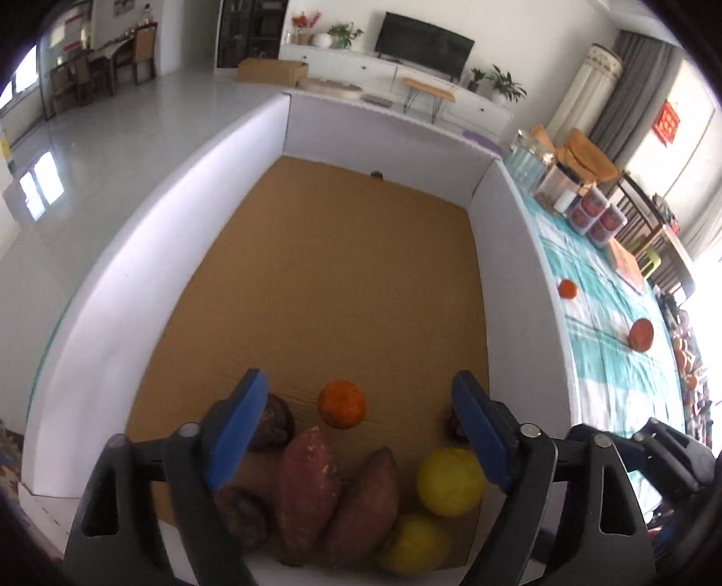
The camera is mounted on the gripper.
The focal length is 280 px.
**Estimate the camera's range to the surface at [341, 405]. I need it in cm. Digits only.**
16

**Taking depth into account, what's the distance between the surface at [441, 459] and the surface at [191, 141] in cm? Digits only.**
192

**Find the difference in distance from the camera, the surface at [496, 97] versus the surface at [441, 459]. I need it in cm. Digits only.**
174

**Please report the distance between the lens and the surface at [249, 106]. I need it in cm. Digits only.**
166

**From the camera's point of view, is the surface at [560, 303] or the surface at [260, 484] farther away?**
surface at [560, 303]

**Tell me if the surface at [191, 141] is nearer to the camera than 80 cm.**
Nope

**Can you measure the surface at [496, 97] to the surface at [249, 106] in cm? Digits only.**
221

